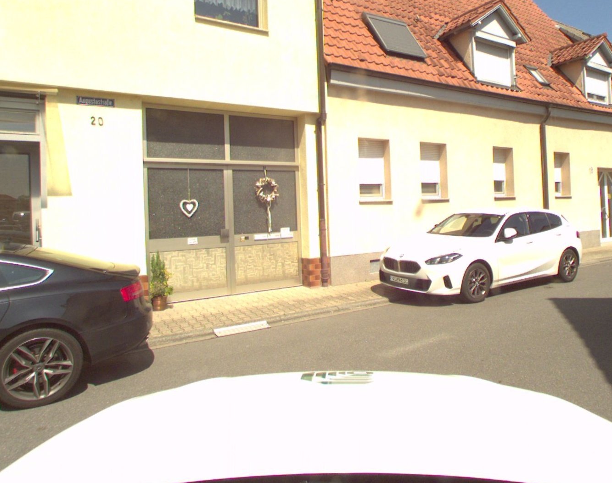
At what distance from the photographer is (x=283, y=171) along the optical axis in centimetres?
859

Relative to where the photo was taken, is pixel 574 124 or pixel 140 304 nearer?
pixel 140 304

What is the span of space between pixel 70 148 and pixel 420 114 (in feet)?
22.7

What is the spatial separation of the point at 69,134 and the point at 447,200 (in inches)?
304

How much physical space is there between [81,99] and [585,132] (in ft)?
44.7

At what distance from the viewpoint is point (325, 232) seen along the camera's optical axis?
28.2 ft

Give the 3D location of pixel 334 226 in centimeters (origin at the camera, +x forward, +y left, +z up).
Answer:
(875, -56, 31)

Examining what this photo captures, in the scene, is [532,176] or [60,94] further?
[532,176]

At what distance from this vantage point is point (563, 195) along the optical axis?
12.5m

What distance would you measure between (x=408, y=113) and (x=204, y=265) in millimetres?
5390

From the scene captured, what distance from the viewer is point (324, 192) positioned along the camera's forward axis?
8.54 m

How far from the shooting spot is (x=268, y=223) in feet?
27.6

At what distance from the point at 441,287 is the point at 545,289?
2199 mm

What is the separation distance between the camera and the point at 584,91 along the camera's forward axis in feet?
42.9

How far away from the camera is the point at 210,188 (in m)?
7.89

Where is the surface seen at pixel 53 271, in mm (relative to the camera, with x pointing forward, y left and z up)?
(4125, 2239, -249)

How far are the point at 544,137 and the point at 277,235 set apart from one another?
8428 mm

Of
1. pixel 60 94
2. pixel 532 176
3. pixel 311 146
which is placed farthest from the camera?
pixel 532 176

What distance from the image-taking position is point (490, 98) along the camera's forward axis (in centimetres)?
1055

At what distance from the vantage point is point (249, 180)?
8254 mm

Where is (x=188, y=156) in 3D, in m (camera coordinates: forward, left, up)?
(7.68, 2.00, 1.46)

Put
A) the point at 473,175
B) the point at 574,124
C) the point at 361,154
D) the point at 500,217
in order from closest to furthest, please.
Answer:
1. the point at 500,217
2. the point at 361,154
3. the point at 473,175
4. the point at 574,124

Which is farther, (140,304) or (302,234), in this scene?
(302,234)
